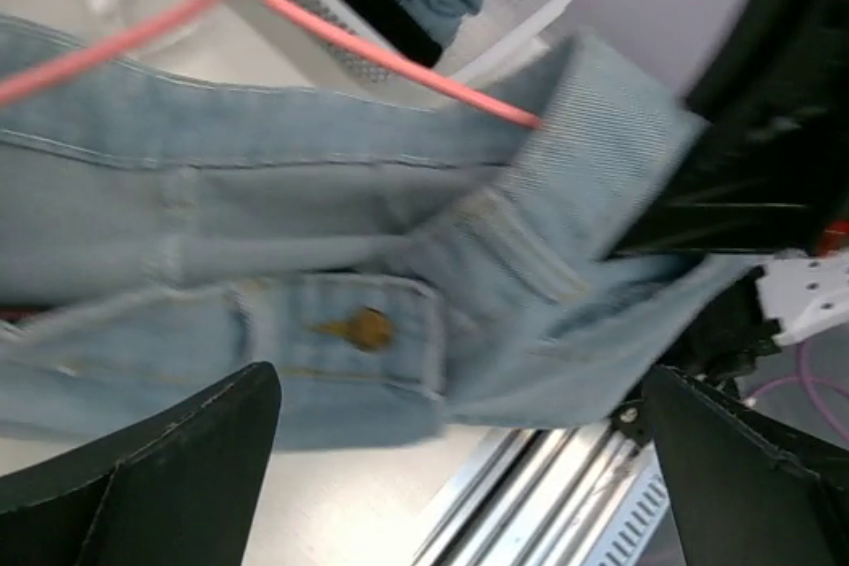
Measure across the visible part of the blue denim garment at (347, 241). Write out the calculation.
True size: about 13.3 cm
Endpoints: (339, 95), (360, 445)
Apparent size = sqrt((360 - 339)^2 + (445 - 95)^2) = 351 px
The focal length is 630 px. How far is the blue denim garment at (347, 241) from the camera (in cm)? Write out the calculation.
Depth = focal length * true size / apparent size = 630 * 13.3 / 351 = 23.9 cm
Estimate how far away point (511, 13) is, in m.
0.713
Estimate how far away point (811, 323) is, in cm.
48.0
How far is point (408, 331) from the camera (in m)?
0.223
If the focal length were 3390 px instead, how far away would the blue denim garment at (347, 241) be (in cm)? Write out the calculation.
Depth = focal length * true size / apparent size = 3390 * 13.3 / 351 = 128.5 cm
